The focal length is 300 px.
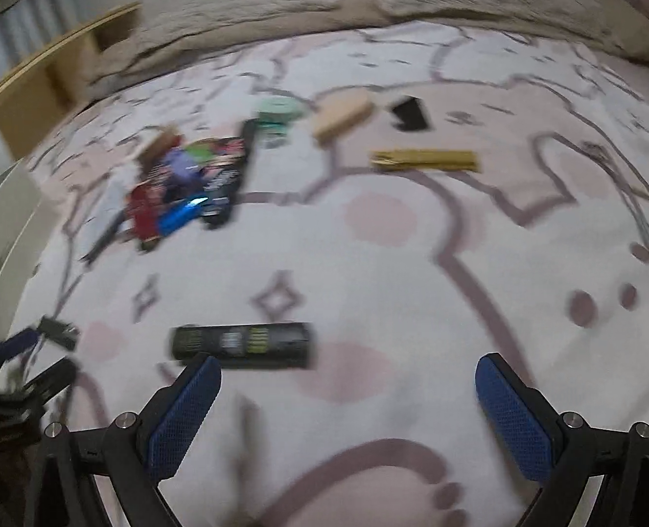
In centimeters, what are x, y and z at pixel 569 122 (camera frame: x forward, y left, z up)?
(21.1, -25.1, 15.1)

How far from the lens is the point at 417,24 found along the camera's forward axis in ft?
1.390

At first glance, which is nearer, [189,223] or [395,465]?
[395,465]

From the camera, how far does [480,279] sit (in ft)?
0.459

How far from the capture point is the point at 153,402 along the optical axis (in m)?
0.076

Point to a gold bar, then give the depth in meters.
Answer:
[425,161], 0.198 meters

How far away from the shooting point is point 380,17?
0.521 meters

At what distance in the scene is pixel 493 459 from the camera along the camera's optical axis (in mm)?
89

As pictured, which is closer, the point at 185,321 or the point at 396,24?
the point at 185,321

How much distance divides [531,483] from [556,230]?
0.474 ft

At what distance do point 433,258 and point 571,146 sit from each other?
19.8 cm

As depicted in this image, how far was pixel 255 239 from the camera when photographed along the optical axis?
0.615 feet

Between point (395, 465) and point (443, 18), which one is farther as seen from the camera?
point (443, 18)

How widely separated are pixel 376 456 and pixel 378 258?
0.100 m

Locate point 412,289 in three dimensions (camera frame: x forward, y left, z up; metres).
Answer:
(0.145, -0.043, -0.013)

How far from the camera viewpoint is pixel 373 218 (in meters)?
0.179

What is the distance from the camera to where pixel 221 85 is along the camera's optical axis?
412 mm

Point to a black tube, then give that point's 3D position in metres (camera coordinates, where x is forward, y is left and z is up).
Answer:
[242,342], at (0.137, 0.039, -0.037)

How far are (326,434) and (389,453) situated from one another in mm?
28
